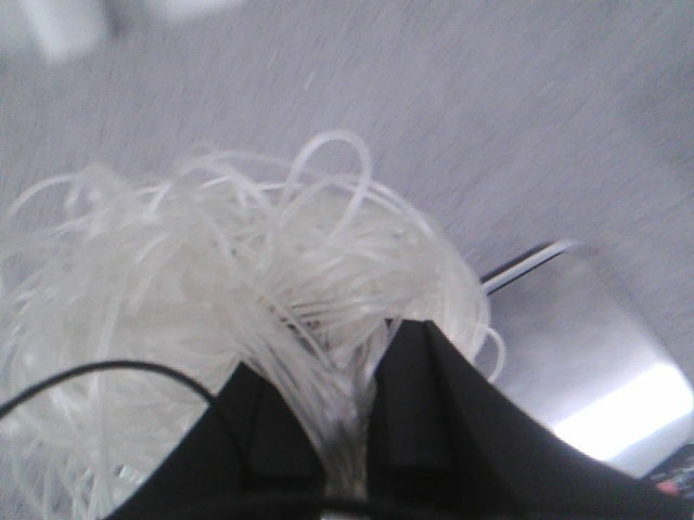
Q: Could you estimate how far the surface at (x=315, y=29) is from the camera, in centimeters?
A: Approximately 47.5 centimeters
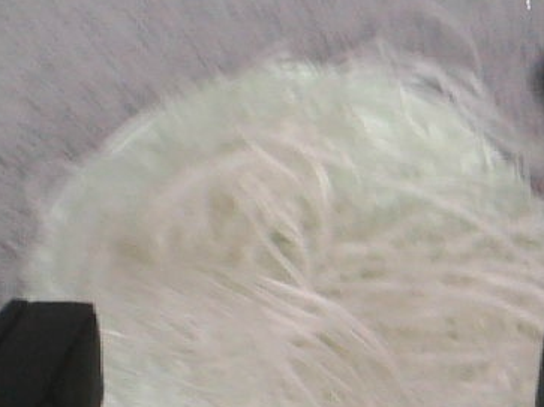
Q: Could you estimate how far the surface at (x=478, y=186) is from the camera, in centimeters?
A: Approximately 27.4 centimeters
